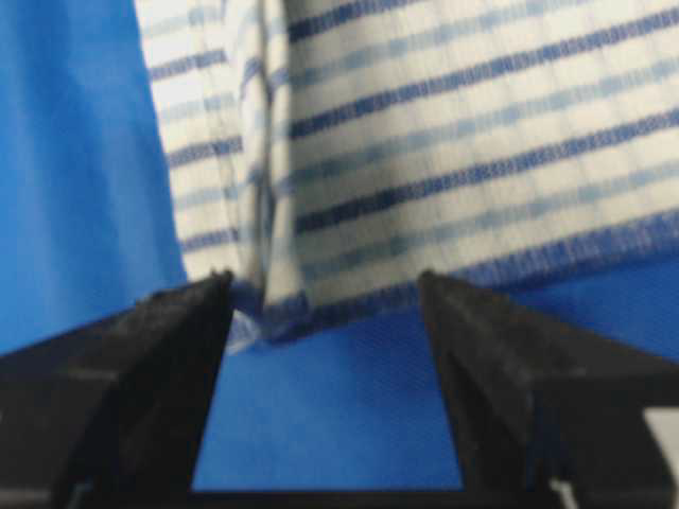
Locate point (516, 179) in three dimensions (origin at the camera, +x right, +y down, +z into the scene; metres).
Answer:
(0.050, -0.024, 0.191)

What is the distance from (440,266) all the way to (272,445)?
7.1 centimetres

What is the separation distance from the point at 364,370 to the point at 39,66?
144mm

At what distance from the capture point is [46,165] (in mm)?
219

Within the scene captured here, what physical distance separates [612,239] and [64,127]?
0.169 meters

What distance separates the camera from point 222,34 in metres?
0.203

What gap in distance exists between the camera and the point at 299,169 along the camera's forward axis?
0.202m

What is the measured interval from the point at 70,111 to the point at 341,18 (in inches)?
3.58

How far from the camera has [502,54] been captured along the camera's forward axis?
0.639 feet

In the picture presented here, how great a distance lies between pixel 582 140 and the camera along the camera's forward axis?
0.189m

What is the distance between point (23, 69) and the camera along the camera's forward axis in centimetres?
22.4

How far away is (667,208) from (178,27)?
15.0 centimetres

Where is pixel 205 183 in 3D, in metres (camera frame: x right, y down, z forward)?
(-0.038, -0.024, 0.202)

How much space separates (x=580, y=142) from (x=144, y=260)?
0.431 feet

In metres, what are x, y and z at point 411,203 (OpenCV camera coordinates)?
(0.022, -0.017, 0.196)

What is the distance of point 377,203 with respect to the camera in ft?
0.647

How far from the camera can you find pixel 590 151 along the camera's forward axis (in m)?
0.189

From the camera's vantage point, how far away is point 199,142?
0.204 m
